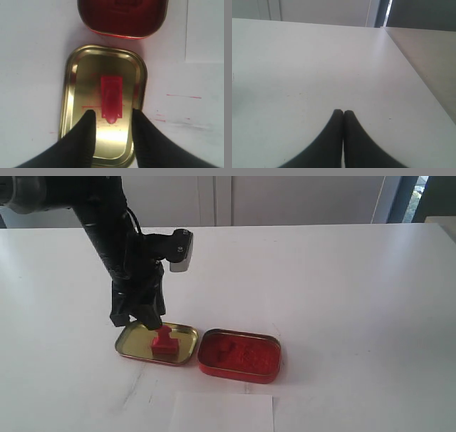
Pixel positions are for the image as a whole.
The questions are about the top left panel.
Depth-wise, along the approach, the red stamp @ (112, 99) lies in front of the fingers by 33 millimeters.
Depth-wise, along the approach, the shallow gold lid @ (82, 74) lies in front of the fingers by 74 millimeters.
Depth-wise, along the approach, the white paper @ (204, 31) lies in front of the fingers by 90 millimeters.
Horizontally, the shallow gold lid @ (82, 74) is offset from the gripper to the left.
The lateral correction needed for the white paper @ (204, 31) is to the right.
